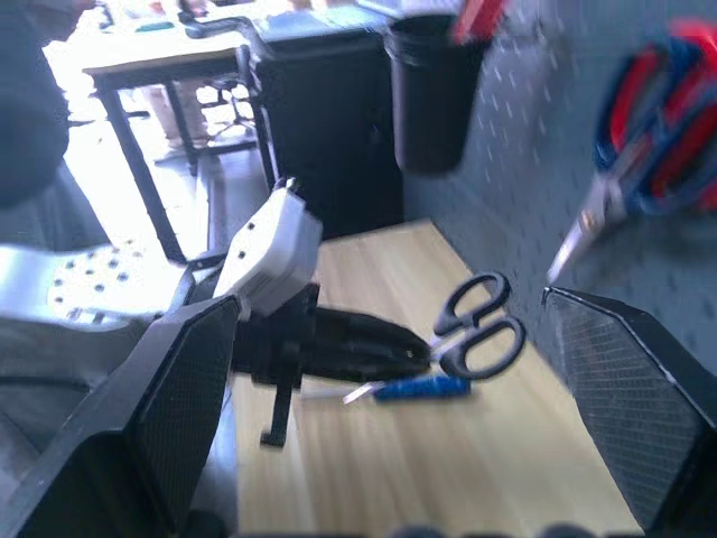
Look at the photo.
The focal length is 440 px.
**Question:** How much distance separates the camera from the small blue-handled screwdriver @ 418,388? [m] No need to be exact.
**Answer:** about 0.39m

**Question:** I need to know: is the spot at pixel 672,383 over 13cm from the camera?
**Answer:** no

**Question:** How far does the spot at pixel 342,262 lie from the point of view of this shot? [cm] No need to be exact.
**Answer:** about 62cm

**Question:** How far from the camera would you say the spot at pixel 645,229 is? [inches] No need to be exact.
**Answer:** about 10in

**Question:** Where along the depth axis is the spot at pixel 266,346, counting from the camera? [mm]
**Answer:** about 235mm

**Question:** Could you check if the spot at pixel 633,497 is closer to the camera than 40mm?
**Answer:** no

